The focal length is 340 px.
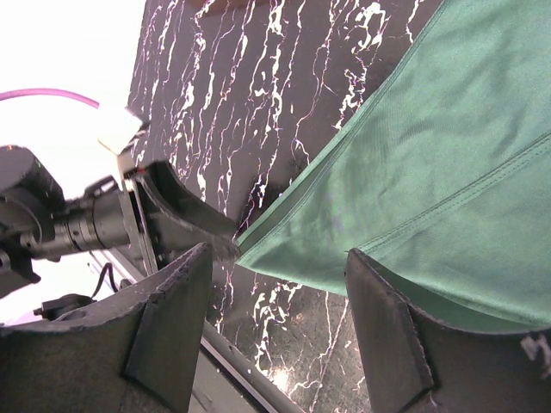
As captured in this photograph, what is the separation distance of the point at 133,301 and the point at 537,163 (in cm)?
24.7

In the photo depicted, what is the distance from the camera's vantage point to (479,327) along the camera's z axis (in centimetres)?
6.3

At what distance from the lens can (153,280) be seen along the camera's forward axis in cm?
10.3

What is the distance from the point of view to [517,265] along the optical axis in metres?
0.22

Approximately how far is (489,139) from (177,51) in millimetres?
492

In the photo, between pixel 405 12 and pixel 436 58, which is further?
pixel 405 12

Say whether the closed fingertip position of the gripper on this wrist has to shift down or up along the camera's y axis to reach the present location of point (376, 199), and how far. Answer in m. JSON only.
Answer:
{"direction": "up", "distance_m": 0.029}

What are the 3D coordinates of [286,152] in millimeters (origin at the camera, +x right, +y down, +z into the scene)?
(8, -63, 369)

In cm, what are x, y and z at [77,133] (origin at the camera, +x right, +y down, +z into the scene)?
(-40.4, -15.4, 67.2)

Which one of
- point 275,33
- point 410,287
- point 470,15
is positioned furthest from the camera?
point 275,33

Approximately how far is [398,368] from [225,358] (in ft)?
1.25

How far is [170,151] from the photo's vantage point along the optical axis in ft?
1.79

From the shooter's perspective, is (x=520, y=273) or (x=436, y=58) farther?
(x=436, y=58)

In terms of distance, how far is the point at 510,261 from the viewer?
0.22 m

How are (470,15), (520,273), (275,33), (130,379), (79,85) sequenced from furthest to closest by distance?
(79,85)
(275,33)
(470,15)
(520,273)
(130,379)

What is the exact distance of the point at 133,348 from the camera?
0.237ft

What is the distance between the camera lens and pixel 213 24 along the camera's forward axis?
48.1 centimetres

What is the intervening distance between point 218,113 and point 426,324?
43.7 centimetres

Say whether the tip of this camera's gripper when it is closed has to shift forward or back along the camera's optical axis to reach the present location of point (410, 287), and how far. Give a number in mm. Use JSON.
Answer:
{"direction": "back", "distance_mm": 54}

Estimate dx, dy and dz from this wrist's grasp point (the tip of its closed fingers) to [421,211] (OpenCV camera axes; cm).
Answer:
(11.4, -1.9, 11.6)

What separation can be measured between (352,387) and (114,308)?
0.908 feet

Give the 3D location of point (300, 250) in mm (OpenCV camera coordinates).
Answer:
(22, 41, 345)

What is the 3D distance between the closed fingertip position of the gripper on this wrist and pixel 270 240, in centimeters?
22.1

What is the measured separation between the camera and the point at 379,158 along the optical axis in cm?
29.2

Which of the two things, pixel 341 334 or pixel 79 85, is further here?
pixel 79 85

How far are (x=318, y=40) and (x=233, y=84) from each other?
5.46 inches

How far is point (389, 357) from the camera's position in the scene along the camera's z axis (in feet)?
0.29
